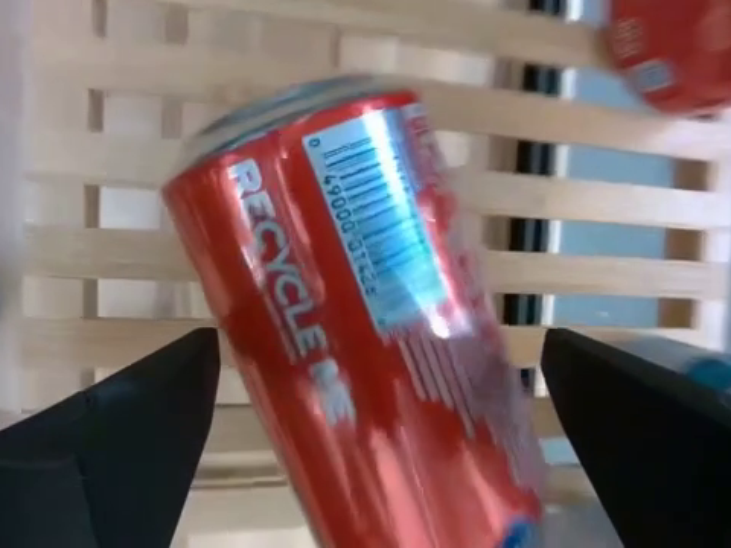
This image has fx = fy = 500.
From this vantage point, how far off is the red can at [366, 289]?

9.0 cm

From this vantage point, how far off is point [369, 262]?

9.0 cm

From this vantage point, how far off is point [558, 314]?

18.9 cm

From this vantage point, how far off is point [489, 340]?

10.3 cm

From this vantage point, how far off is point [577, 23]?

17.3 cm

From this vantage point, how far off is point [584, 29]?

17.4 cm

